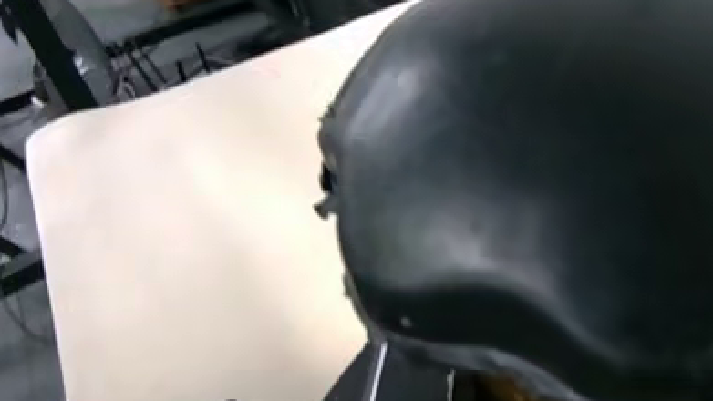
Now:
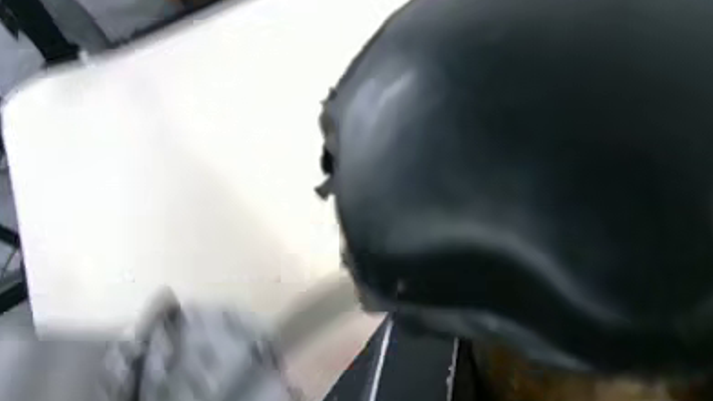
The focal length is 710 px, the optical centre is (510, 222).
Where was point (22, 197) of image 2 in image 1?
[46, 240]
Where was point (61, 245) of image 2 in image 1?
[85, 293]
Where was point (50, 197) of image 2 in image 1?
[73, 243]
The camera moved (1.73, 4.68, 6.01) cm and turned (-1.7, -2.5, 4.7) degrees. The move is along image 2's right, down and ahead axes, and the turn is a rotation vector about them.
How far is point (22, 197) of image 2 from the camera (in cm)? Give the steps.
Same point in image 1: (46, 240)
Lens distortion: too large to triangulate
Depth ≈ 53.8 cm
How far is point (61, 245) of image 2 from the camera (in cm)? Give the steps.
Same point in image 1: (85, 293)
Lens distortion: small
Without the rotation = (85, 293) rotated by (1.7, 2.5, -4.7) degrees = (133, 303)
Parallax in x = 133 - 61 = 72 px
Pixels from centre = 133 - 510 = -377 px
Depth = (focal length × move right - pixels from centre × move ahead) / parallax = (710 × 1.73 - (-377) × 6.01) / 72 = (1228.3 - (-2265.77)) / 72 = 3494.07 / 72 = 48.5 cm
